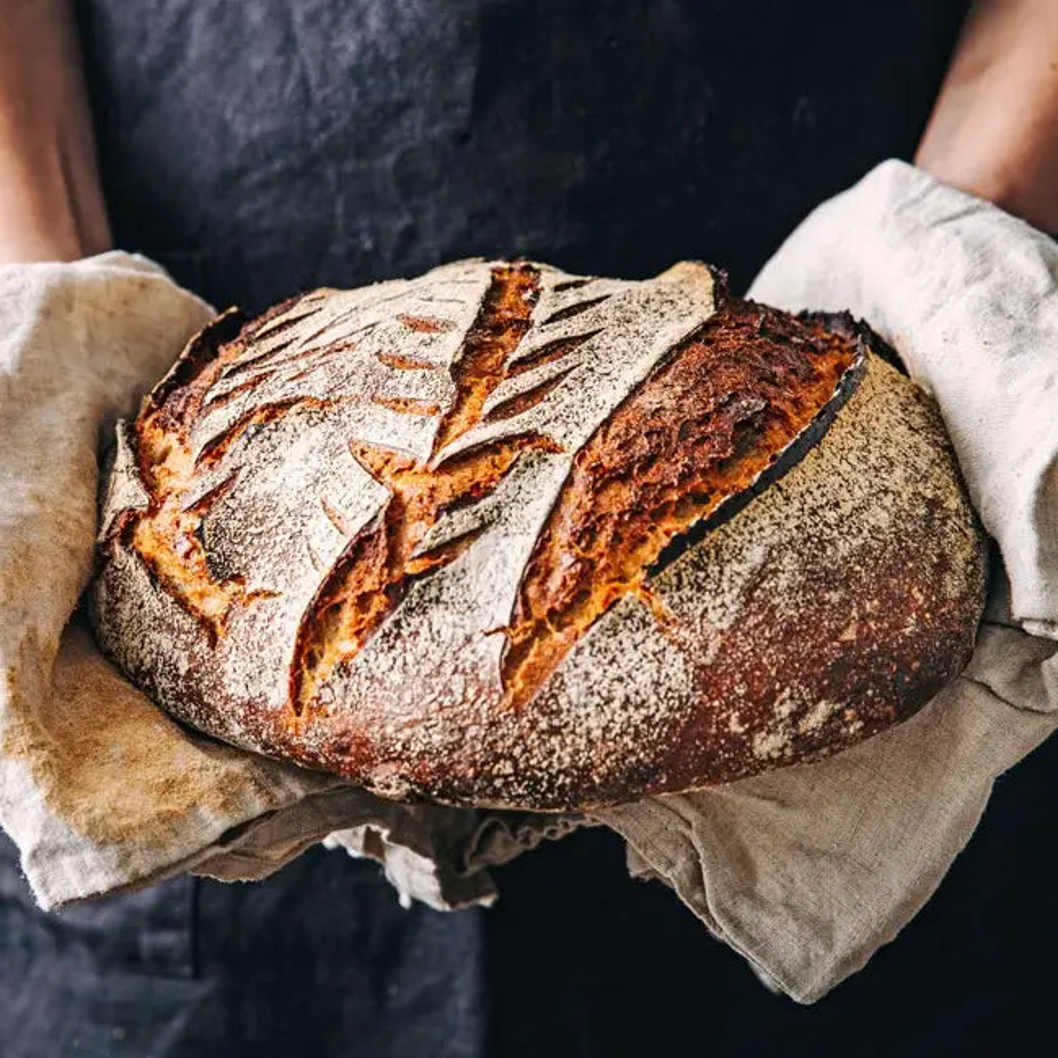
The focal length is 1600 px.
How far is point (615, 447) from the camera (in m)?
0.49
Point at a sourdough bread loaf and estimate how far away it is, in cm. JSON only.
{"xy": [535, 535], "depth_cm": 48.0}
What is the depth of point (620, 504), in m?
0.49
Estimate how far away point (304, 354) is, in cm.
55.1
